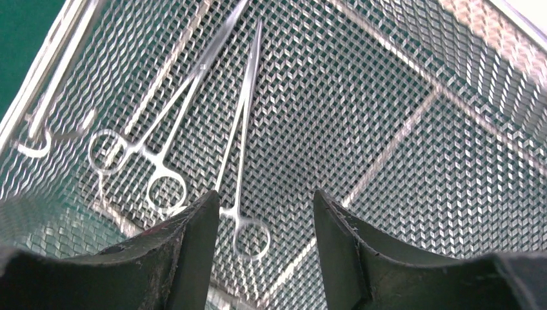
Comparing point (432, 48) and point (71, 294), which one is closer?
point (71, 294)

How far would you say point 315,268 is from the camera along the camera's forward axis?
210 mm

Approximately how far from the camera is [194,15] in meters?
0.178

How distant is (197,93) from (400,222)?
0.170 meters

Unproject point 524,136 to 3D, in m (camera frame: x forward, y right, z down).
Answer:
(0.189, 0.173, -0.014)

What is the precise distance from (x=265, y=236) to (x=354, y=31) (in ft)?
0.503

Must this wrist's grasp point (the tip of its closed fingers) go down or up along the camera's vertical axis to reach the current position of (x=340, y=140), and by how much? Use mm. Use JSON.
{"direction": "up", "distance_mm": 32}

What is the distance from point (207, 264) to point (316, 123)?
114 mm

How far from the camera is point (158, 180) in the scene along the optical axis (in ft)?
0.648

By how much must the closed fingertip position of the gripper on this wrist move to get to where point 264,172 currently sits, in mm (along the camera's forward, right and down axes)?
(48, -2, -10)

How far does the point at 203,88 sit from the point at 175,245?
0.423 ft

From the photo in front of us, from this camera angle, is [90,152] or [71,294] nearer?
[71,294]

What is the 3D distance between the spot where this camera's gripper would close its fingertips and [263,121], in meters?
0.061

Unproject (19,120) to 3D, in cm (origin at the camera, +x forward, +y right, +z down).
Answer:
(12.8, -11.8, -1.7)

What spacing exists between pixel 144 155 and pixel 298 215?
117mm

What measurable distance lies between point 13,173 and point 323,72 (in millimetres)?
186

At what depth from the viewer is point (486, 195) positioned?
19.8cm

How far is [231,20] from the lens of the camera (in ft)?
0.579

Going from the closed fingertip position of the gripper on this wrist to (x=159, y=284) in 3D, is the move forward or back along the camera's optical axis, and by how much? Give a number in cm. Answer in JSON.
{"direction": "back", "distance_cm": 8.1}

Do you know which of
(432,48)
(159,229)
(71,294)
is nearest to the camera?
(71,294)

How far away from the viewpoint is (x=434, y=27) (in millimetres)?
176

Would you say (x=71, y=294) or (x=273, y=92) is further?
(x=273, y=92)

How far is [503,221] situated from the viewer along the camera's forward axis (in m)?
0.202

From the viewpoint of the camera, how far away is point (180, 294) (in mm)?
83

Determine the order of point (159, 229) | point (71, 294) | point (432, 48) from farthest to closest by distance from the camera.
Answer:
point (432, 48)
point (159, 229)
point (71, 294)

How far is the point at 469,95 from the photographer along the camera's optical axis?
0.186 meters

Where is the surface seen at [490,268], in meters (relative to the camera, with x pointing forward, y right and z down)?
(0.034, 0.027, 0.014)
